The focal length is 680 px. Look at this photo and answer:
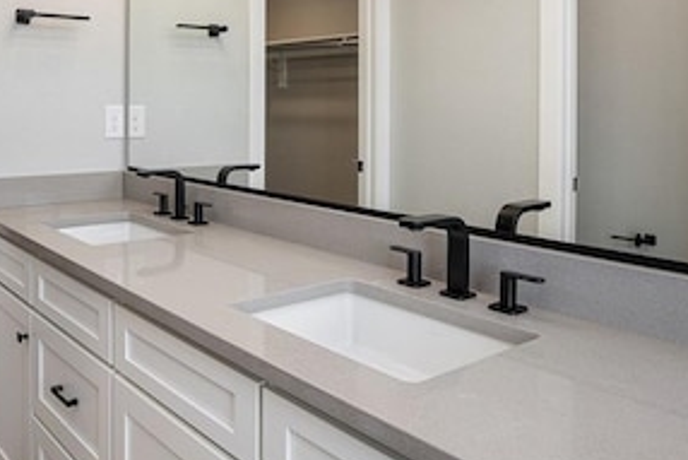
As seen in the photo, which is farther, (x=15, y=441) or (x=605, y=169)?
(x=15, y=441)

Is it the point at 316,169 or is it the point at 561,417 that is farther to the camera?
the point at 316,169

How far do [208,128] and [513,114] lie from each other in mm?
1108

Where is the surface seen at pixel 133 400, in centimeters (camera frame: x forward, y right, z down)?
(136, -43, 34)

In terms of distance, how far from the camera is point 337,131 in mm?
1803

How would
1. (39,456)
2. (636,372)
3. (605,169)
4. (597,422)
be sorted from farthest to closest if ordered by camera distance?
(39,456)
(605,169)
(636,372)
(597,422)

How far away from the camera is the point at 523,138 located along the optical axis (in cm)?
143

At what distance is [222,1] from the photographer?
211 cm

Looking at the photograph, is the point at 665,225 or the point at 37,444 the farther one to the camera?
the point at 37,444

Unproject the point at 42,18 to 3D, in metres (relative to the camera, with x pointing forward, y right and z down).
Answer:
(2.14, -1.05, -0.73)

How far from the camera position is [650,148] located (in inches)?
50.5

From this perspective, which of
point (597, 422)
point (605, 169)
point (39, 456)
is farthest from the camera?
point (39, 456)

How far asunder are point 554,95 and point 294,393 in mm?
782

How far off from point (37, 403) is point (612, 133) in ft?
4.99

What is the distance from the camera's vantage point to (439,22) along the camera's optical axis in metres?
1.53

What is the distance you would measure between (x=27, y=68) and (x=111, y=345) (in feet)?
4.06

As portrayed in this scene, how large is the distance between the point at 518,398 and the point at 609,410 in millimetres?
103

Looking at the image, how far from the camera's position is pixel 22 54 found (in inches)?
83.8

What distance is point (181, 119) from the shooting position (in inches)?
91.2

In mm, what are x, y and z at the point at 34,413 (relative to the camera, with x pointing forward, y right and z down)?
(1808, -841, 494)

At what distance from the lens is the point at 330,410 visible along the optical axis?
93 centimetres

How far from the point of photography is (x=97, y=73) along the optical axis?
2336mm

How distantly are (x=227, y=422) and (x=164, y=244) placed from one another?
75 cm
